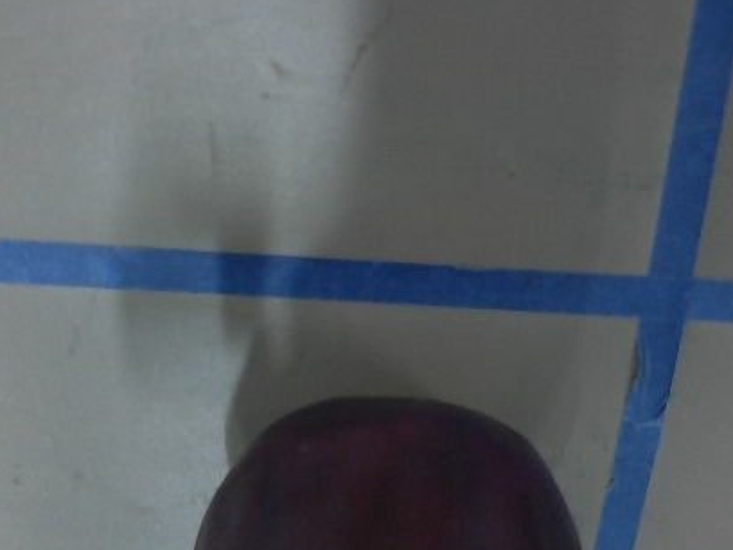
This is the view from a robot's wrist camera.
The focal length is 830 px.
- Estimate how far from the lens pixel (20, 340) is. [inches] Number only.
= 7.3
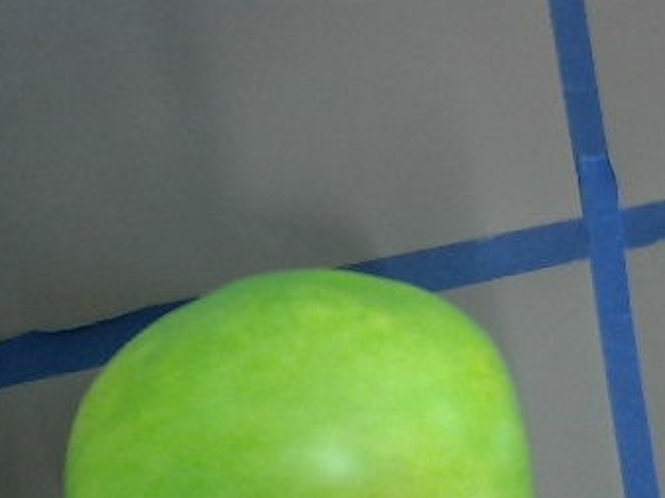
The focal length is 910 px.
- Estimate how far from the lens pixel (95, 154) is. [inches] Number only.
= 7.1
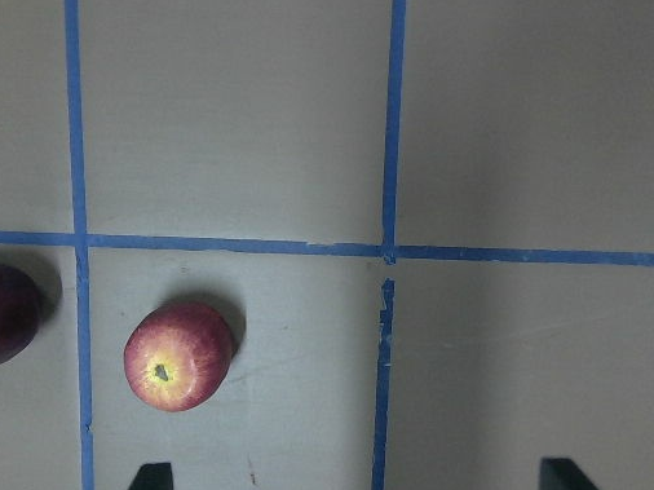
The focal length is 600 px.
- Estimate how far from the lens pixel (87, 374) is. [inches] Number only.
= 18.9
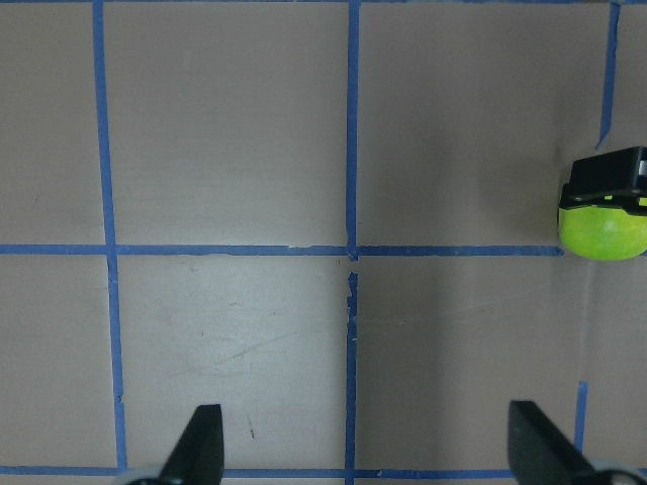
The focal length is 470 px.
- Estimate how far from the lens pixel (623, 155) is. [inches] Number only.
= 14.0
